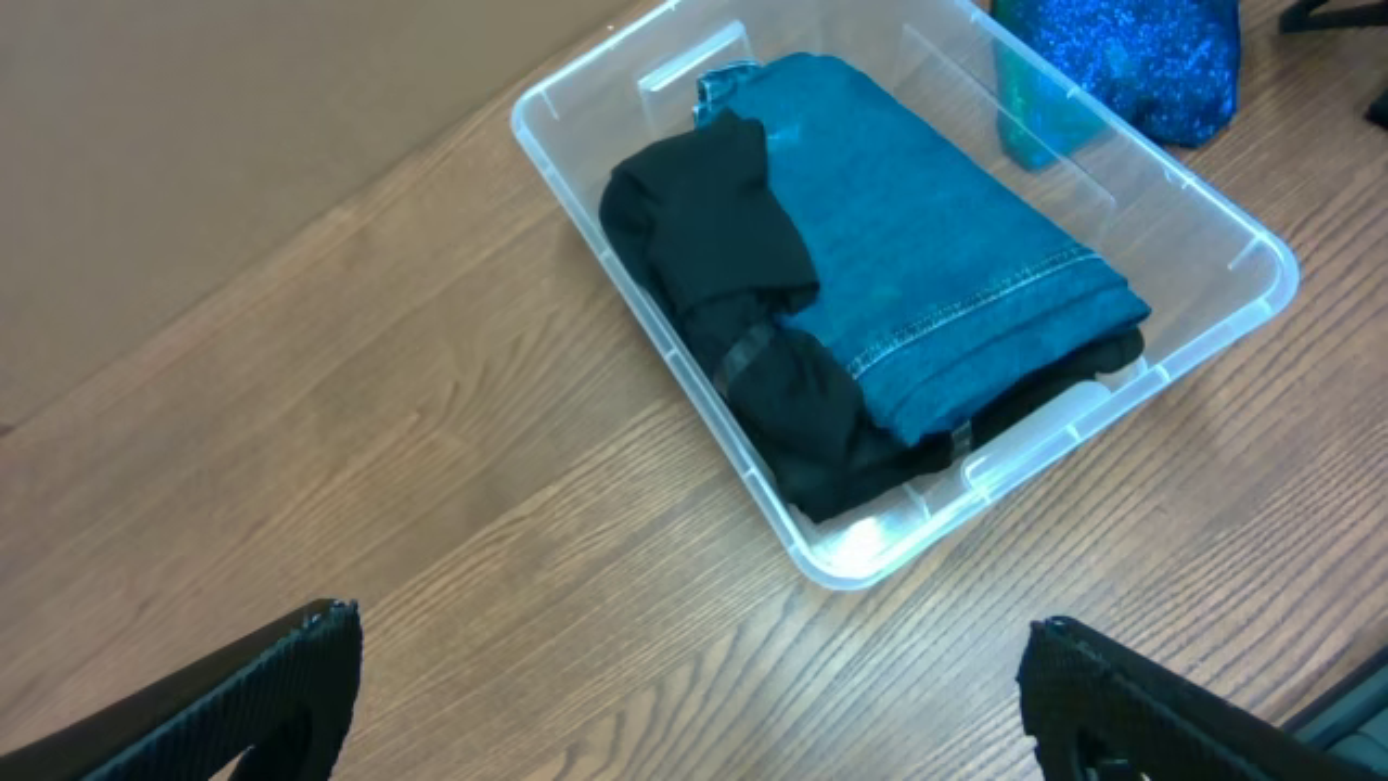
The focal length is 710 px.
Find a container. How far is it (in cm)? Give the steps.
Position in the image: (1206, 267)
Edges: (666, 360), (1076, 87)
Apparent size = sqrt((1076 - 666)^2 + (360 - 87)^2) = 493 px
Real size ≈ 27.3 cm
Distance from the camera = focal length * real size / apparent size = 710 * 27.3 / 493 = 39.3 cm
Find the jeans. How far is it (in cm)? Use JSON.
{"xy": [966, 293], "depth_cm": 39.1}
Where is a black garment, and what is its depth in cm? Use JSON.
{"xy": [697, 224], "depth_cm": 41.5}
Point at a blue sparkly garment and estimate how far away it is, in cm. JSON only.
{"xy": [1150, 53], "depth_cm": 48.7}
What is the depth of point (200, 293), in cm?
66.0
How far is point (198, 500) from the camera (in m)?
0.580
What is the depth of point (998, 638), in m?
0.417
